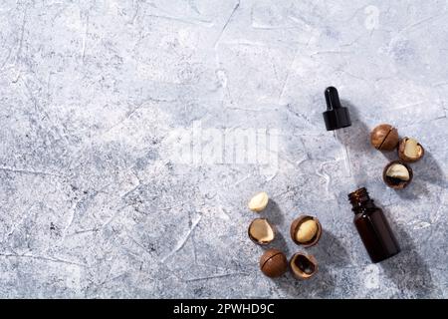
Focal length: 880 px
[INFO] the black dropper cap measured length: 3.3 cm.
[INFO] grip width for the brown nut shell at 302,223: 2.5 cm.
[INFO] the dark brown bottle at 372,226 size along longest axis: 5.8 cm.
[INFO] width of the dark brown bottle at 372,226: 2.3 cm.
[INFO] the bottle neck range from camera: 69.2 cm.
